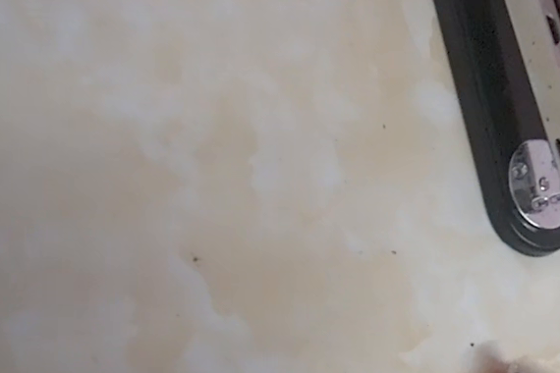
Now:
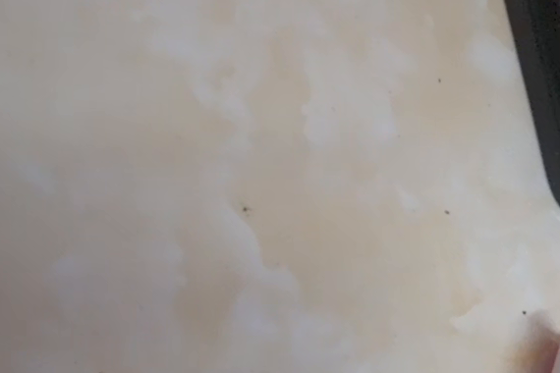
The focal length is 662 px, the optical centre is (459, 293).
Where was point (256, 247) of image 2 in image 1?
[207, 295]
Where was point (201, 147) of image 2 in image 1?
[151, 202]
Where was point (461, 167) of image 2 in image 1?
[407, 208]
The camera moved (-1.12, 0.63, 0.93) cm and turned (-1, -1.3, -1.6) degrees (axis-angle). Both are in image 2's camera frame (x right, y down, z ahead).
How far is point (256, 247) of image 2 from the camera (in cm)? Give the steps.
Same point in image 1: (207, 295)
Lens distortion: small
Without the rotation = (207, 295) rotated by (1, 1.3, 1.6) degrees = (224, 277)
Shift in x = 224 - 256 = -32 px
Pixels from centre = 224 - 459 = -235 px
Depth = (focal length * move right - pixels from centre * move ahead) / shift = (662 * (-1.12) - (-235) * 0.93) / (-32) = (-741.44 - (-218.55)) / (-32) = -522.89 / (-32) = 16.3 cm
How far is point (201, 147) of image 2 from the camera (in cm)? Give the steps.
Same point in image 1: (151, 202)
Lens distortion: small, but non-square pixels can throw off triangulation
Estimated depth ~ 15.7 cm
